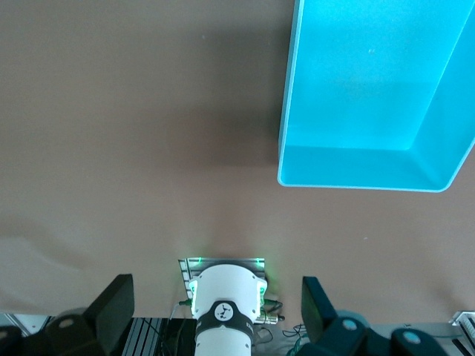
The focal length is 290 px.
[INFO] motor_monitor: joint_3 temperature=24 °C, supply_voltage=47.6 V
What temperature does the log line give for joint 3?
The log line gives 24 °C for joint 3.
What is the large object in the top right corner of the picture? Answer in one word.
Bin
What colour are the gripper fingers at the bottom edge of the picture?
The gripper fingers are black.
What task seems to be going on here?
It isn't clear, as the gripper is open over a mostly bare surface and isn't holding anything, though it may be about to pick or place something.
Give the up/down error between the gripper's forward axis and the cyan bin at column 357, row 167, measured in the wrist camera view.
Up by 4.6 cm
